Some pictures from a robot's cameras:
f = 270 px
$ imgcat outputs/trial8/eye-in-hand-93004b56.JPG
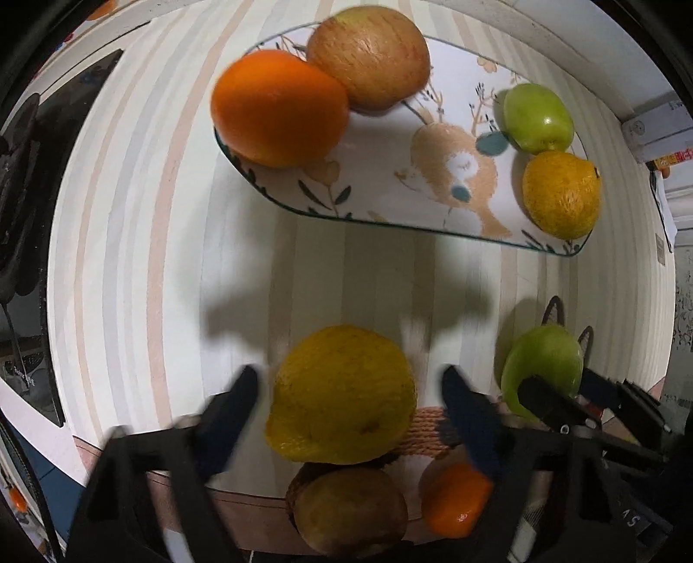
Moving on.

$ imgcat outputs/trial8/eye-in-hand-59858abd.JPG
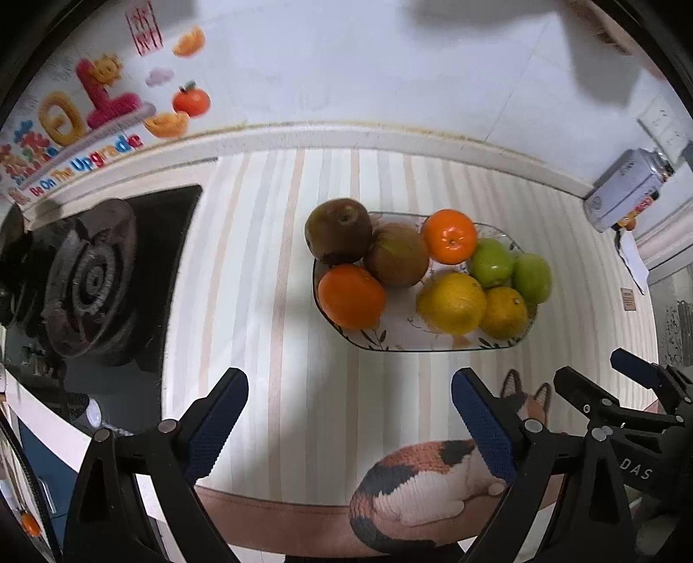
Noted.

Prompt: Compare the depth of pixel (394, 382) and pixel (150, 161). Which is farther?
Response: Pixel (150, 161).

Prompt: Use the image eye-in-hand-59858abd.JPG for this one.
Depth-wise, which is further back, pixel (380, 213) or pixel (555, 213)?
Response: Pixel (555, 213).

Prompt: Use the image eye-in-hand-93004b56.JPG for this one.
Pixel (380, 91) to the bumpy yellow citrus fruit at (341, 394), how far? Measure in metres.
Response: 0.136 metres.

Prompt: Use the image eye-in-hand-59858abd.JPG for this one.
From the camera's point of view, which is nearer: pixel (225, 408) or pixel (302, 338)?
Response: Pixel (225, 408).

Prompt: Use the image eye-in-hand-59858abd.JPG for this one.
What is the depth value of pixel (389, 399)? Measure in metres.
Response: 0.267 metres.

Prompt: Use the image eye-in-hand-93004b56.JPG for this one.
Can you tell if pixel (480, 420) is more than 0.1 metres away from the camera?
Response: No.

